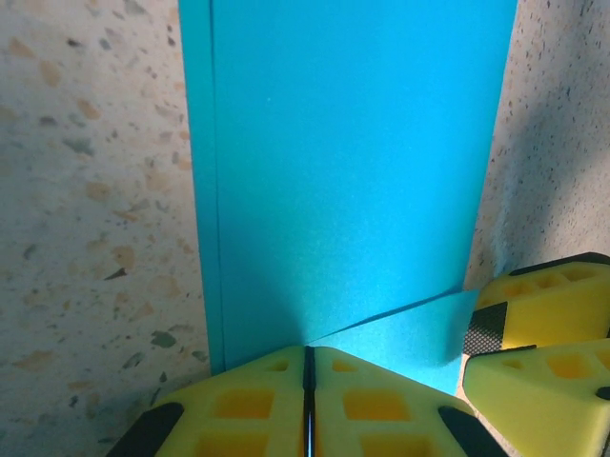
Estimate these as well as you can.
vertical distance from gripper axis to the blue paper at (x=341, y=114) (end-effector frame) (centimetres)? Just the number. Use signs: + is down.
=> -5.8
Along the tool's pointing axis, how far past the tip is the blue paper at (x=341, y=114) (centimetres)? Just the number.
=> 1.7
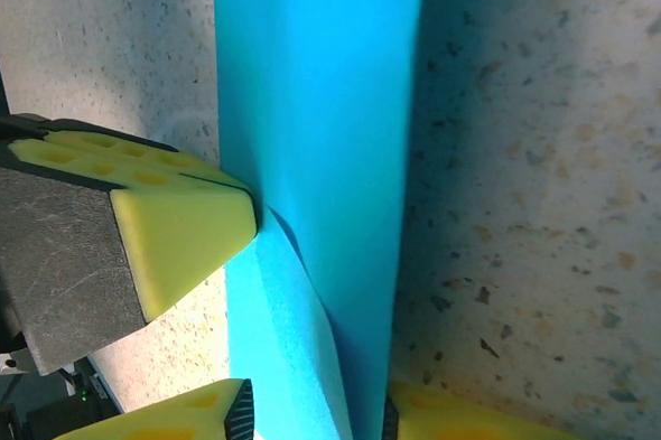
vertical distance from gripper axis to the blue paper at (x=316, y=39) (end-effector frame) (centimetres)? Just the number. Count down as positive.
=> -6.9
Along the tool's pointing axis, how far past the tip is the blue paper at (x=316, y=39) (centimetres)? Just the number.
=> 3.0
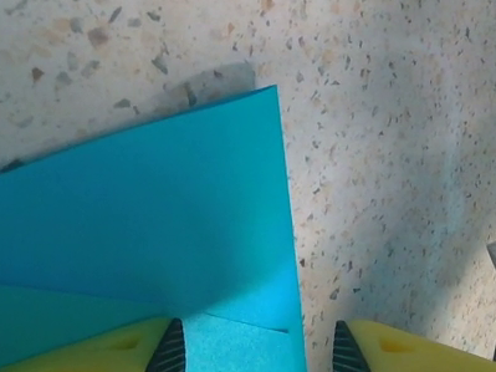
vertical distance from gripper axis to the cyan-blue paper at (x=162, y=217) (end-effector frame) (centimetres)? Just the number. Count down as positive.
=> -2.4
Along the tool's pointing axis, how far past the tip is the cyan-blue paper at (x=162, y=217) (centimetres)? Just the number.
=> 0.7
